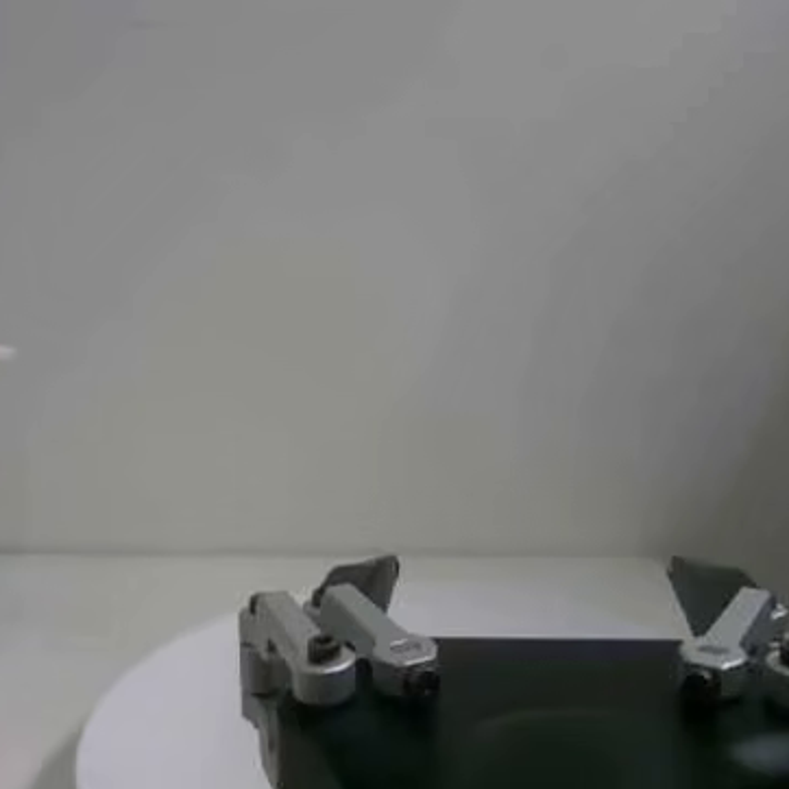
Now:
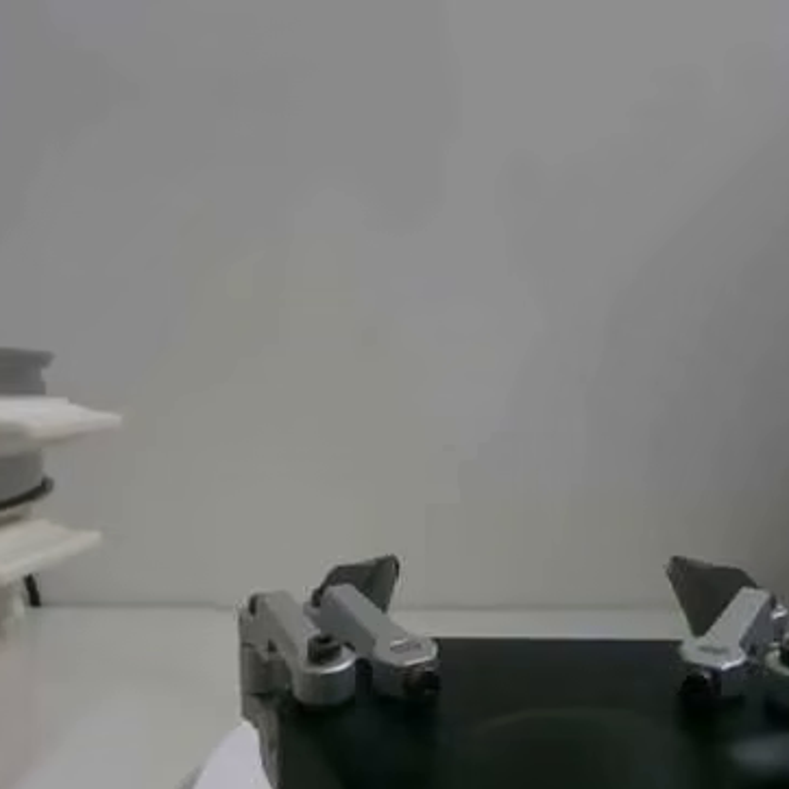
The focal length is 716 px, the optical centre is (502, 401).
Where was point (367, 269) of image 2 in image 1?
[293, 212]
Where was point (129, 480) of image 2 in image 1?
[46, 425]
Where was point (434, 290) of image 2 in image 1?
[363, 236]
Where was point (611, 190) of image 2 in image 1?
[544, 138]
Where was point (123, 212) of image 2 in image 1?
[33, 145]
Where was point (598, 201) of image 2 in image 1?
[531, 149]
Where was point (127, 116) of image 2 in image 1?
[35, 42]
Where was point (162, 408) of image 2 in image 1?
[80, 352]
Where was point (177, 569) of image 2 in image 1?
[99, 516]
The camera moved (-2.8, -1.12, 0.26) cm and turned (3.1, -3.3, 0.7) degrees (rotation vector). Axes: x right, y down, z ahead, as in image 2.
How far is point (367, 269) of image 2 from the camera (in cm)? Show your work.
In image 1: (293, 212)
Lens distortion: small
Corrected for the turn = (293, 212) rotated by (-3.1, 3.3, -0.7) degrees = (337, 258)
Disparity in x = 337 - 367 = -30 px
Pixels from centre = 337 - 502 = -165 px
Depth = (focal length × move right - pixels from centre × move ahead) / disparity = (716 × (-2.8) - (-165) × 0.26) / (-30) = (-2004.8 - (-42.9)) / (-30) = -1961.9 / (-30) = 65.4 cm
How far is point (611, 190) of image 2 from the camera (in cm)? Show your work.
In image 1: (544, 138)
Lens distortion: small
Corrected for the turn = (544, 138) rotated by (-3.1, 3.3, -0.7) degrees = (581, 179)
Disparity in x = 581 - 611 = -30 px
Pixels from centre = 581 - 502 = 79 px
Depth = (focal length × move right - pixels from centre × move ahead) / disparity = (716 × (-2.8) - 79 × 0.26) / (-30) = (-2004.8 - 20.54) / (-30) = -2025.34 / (-30) = 67.5 cm
